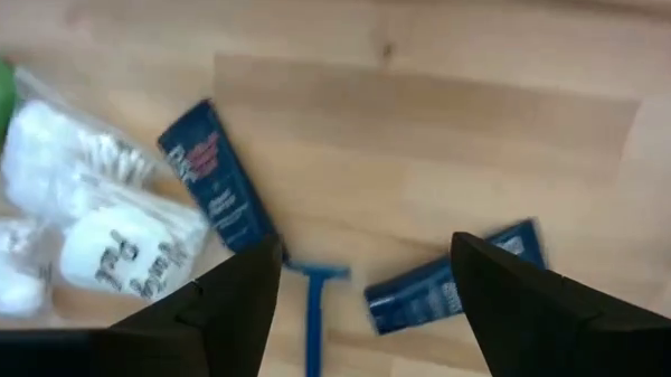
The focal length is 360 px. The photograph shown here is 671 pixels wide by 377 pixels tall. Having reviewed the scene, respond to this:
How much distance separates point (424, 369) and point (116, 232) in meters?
0.21

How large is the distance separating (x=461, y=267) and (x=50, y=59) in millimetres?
258

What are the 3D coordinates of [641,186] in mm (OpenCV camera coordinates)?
(156, -1, 182)

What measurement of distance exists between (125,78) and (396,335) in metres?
0.23

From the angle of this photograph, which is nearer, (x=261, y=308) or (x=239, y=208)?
(x=261, y=308)

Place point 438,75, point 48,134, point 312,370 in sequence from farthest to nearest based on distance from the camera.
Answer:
point 312,370
point 48,134
point 438,75

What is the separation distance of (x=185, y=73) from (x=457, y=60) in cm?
14.9

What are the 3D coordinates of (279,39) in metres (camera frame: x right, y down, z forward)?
(-0.030, -0.078, 0.193)

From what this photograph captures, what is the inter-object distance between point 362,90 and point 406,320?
0.13 meters

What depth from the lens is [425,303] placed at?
19.7cm

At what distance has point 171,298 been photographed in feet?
0.22

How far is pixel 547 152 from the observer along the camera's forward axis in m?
0.19

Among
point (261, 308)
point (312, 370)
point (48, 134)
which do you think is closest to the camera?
point (261, 308)

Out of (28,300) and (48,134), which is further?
(28,300)

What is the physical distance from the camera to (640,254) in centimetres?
19.2

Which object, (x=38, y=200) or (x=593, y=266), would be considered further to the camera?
(x=38, y=200)

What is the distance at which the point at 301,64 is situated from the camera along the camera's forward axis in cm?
19.5

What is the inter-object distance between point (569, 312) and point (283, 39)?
0.586 feet

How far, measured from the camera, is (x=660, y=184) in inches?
7.10

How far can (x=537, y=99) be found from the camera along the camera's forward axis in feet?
0.59

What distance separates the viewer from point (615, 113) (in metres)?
0.17

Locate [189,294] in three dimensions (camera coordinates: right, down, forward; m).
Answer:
(-0.027, 0.020, 0.069)

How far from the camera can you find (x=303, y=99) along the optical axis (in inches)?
7.89
